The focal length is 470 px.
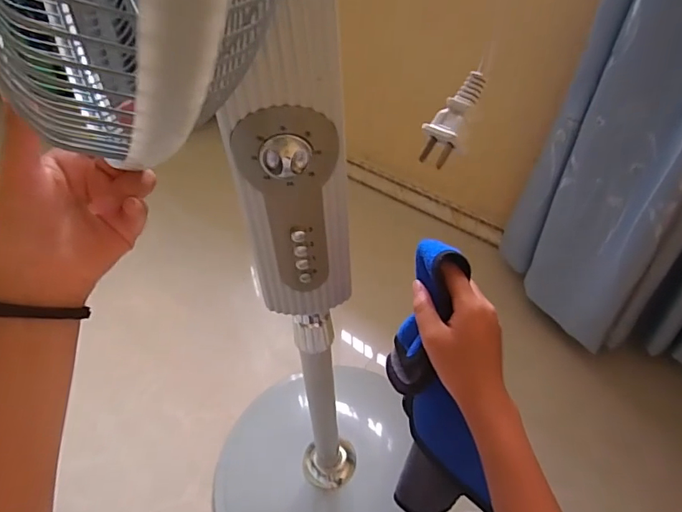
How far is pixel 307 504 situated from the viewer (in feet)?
2.685

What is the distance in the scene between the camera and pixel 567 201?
93.1 centimetres

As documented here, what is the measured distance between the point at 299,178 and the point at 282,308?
0.166 metres

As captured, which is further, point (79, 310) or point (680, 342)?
point (680, 342)

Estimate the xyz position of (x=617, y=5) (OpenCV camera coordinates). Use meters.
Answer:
(0.464, -0.420, 0.741)

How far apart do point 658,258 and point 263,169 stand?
2.624 ft

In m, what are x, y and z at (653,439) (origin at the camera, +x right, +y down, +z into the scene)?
(0.621, 0.363, 0.898)

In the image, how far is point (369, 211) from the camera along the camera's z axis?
4.968 ft

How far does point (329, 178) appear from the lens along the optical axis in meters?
0.402

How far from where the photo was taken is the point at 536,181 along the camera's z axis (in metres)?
1.023

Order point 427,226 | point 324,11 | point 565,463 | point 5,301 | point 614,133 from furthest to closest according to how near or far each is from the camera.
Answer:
point 427,226 > point 565,463 > point 614,133 > point 324,11 > point 5,301

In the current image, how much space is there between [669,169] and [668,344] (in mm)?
444

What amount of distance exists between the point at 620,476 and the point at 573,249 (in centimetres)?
46.0

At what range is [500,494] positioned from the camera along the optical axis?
0.349 metres

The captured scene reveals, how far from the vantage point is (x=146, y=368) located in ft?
3.475

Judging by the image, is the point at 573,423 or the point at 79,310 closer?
the point at 79,310

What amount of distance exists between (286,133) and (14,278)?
195 mm

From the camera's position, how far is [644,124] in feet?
2.487

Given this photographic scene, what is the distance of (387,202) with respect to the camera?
1.475 m

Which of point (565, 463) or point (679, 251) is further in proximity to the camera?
point (565, 463)

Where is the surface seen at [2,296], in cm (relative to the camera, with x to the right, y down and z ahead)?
(-18.1, 2.1, 26.2)

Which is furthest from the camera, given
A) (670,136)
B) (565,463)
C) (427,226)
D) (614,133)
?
(427,226)

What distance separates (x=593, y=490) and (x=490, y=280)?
541 millimetres
